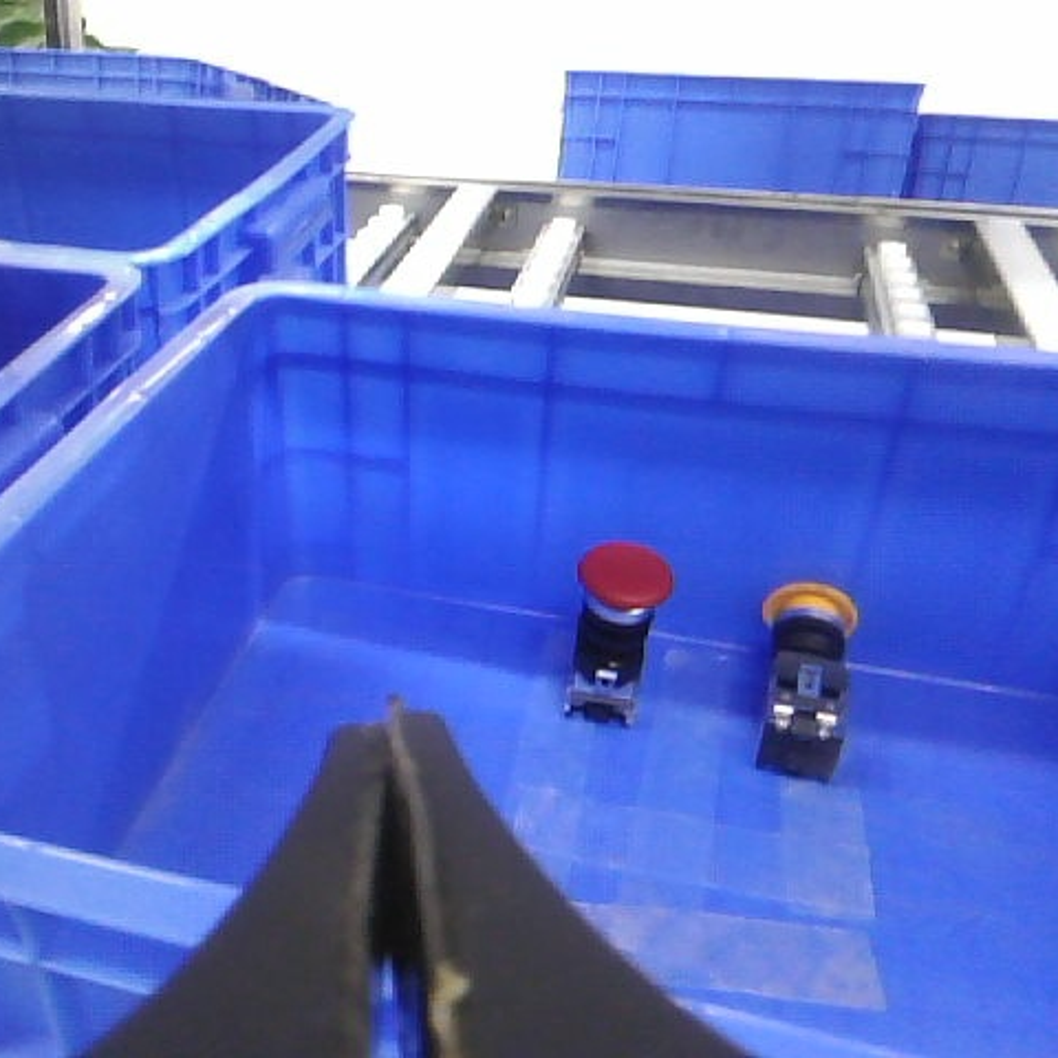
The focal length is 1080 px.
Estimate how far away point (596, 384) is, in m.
0.443
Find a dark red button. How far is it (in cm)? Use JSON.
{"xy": [627, 574], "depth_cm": 42.7}
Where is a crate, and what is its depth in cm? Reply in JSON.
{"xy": [827, 137], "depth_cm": 115.9}
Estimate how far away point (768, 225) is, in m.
0.994
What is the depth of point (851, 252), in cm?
98.4
